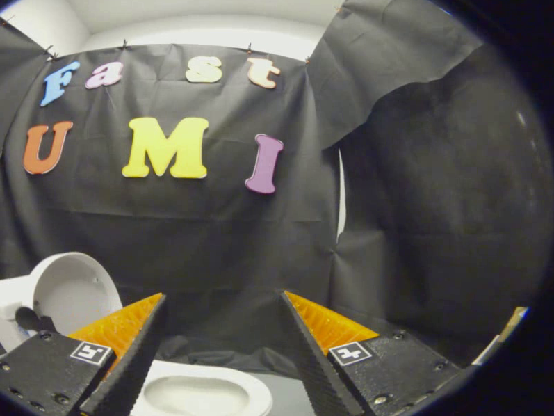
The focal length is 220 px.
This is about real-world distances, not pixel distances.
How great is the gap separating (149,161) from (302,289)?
1.053m

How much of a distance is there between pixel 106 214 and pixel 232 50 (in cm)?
136.9

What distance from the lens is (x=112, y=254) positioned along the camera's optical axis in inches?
32.41

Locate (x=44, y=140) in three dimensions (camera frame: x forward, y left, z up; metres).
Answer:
(0.631, 1.192, 0.441)

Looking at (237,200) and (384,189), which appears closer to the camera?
(384,189)

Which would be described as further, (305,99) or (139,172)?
(305,99)

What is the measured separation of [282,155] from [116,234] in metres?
0.929

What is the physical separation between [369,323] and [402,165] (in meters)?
0.705

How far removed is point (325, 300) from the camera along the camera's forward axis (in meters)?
1.093

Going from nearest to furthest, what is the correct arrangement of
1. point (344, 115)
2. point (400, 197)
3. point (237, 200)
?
point (400, 197) → point (344, 115) → point (237, 200)

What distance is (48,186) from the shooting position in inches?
25.70

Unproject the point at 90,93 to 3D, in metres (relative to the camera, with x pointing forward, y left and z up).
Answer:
(0.749, 0.979, 0.764)

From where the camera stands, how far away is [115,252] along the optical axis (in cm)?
82.9

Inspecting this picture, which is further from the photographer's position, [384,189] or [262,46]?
[262,46]

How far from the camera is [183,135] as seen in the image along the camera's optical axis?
929 mm

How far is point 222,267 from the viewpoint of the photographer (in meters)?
1.035

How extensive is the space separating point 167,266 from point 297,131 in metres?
1.038

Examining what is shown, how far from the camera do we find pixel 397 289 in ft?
2.193

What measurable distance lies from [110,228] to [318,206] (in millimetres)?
1016

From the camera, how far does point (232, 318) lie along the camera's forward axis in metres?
1.050

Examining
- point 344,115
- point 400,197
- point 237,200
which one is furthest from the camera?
point 237,200

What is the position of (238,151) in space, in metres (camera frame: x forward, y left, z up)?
(1.026, 0.174, 0.310)

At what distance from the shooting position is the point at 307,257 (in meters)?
1.122
